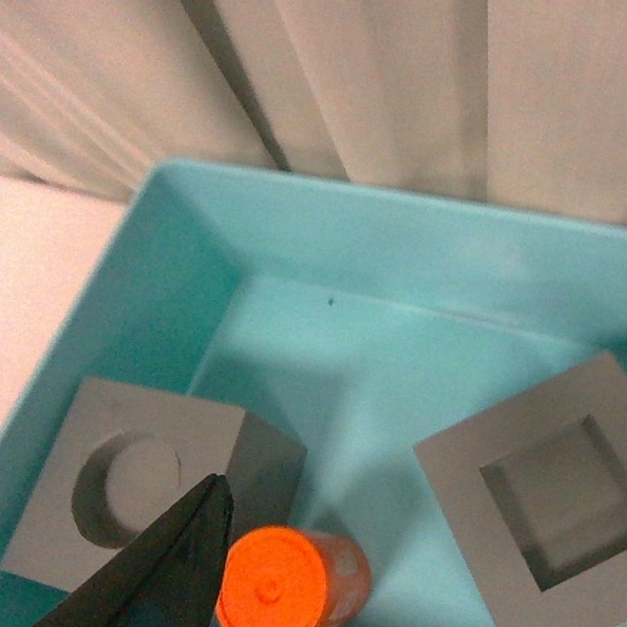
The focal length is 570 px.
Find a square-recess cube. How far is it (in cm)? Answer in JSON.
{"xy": [570, 501], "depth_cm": 21.9}
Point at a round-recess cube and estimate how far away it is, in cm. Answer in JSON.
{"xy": [132, 487], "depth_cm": 26.3}
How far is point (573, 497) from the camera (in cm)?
21.9
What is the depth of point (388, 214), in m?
0.272
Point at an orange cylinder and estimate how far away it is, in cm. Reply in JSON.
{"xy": [277, 588], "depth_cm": 21.5}
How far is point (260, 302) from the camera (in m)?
0.372
